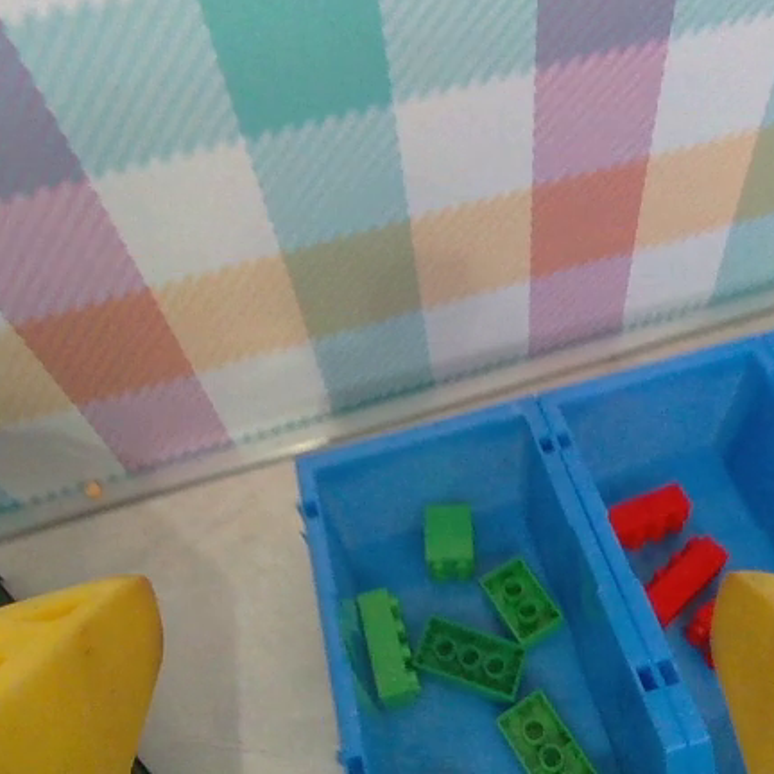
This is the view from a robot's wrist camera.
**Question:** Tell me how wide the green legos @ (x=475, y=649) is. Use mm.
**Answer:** The green legos @ (x=475, y=649): about 33 millimeters.

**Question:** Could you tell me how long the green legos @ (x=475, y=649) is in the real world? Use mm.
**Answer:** It comes to about 64 millimeters.

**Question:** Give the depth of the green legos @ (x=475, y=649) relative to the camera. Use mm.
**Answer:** Roughly 428 millimeters from the viewpoint.

